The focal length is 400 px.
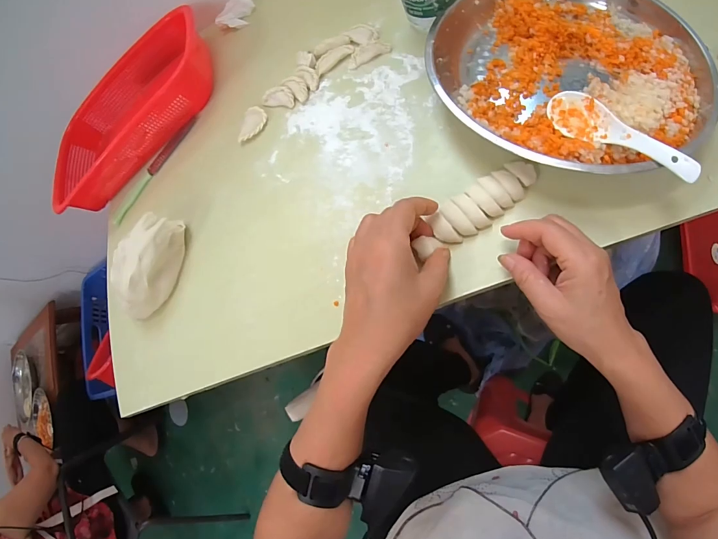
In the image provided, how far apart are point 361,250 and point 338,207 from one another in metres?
0.097

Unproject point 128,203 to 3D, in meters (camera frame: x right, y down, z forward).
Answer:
(-0.335, -0.102, 0.501)

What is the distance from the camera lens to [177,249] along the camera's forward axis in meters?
0.415

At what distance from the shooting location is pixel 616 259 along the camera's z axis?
723mm

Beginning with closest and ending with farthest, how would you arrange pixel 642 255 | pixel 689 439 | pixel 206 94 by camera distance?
pixel 689 439, pixel 206 94, pixel 642 255

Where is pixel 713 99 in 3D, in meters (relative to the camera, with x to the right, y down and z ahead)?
(0.291, -0.164, 0.219)

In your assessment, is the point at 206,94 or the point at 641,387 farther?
the point at 206,94

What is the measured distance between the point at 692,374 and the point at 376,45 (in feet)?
1.835

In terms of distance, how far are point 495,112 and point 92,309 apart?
1.284 metres

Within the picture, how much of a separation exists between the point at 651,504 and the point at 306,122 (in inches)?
19.18

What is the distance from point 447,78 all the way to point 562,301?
0.736 feet

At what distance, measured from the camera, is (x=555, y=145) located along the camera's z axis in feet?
0.922

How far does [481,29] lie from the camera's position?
1.178 ft

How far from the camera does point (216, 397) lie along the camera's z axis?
3.975ft

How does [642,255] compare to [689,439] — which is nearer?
[689,439]

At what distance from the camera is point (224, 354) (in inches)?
14.80

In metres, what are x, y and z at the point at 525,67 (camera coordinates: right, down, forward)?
(0.149, -0.199, 0.325)

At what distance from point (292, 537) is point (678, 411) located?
0.317 m

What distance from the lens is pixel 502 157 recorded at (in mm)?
319

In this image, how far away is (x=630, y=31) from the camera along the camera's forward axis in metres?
0.297

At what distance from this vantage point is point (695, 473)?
0.198 metres

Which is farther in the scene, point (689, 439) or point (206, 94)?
point (206, 94)

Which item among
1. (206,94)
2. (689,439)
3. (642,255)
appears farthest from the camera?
(642,255)
